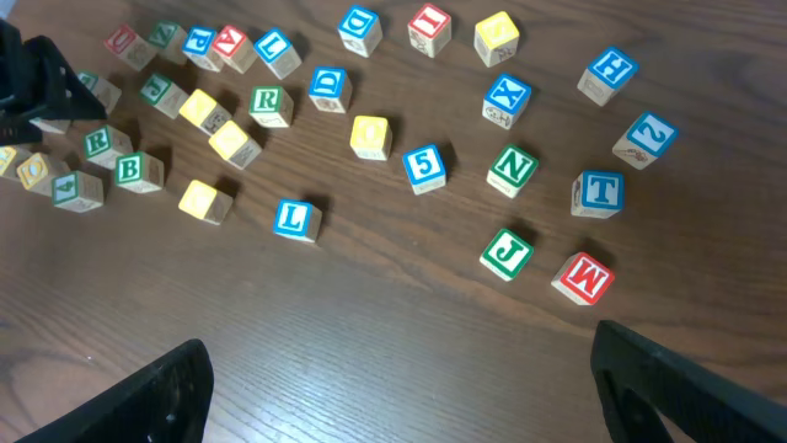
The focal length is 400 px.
**Question:** Estimate the blue-framed cube near (507, 99)'s real width, not how big it looks in the image. (in mm) Roughly is fine. Just the number.
**Answer:** 35

**Question:** Estimate the yellow cube near (370, 139)'s real width, not how big it looks in the image. (in mm) Roughly is fine. Just the number.
**Answer:** 36

**Question:** Estimate the green-edged cube near (507, 254)'s real width, not how big it looks in the image. (in mm) Roughly is fine. Just the number.
**Answer:** 30

**Question:** What is the distance between the camera and the blue-framed cube near (507, 99)? (in mm) Roughly is fine. Just the number.
**Answer:** 341

